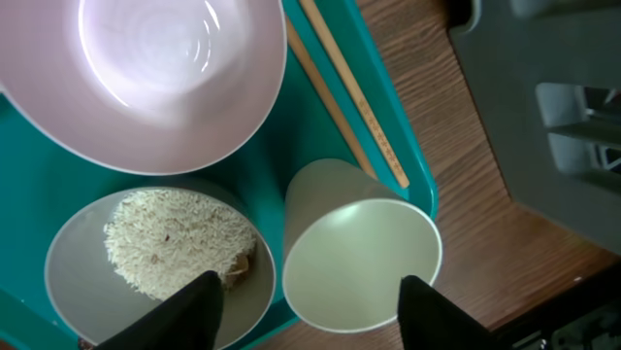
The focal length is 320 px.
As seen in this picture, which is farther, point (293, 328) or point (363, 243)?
point (293, 328)

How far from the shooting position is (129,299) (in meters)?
0.209

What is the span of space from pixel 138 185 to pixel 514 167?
25.6cm

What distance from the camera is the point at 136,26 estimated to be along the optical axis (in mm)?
163

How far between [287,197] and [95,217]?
4.33 inches

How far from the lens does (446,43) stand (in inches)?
7.82

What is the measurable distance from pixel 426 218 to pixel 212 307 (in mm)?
96

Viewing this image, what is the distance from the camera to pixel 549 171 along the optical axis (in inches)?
7.57

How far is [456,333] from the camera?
0.201ft

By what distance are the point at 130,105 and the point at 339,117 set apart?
12.0 cm

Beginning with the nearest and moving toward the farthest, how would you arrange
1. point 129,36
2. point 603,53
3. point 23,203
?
point 603,53
point 129,36
point 23,203

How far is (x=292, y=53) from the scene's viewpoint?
0.606 ft

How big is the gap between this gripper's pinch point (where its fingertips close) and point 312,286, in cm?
7.0

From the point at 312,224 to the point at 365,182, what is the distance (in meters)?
0.040

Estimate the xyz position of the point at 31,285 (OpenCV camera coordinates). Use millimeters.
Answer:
(-193, 75, 215)

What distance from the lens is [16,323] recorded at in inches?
8.49

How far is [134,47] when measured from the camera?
0.542 ft

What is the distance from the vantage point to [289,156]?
0.208 meters

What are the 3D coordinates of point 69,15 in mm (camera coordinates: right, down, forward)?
(-116, -77, 150)

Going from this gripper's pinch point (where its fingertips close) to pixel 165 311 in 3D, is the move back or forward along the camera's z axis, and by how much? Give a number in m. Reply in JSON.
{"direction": "back", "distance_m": 0.028}

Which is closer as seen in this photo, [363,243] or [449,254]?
[363,243]

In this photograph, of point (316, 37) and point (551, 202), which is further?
point (551, 202)

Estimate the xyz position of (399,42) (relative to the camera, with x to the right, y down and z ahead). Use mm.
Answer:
(54, -82, 193)

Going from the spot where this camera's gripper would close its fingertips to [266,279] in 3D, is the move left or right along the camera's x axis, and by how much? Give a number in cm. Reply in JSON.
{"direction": "left", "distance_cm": 2.7}

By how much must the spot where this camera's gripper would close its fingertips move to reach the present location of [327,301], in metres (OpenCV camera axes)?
(0.009, 0.031, 0.068)

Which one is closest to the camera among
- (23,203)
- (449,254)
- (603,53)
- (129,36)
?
(603,53)

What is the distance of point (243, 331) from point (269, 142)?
0.394 ft
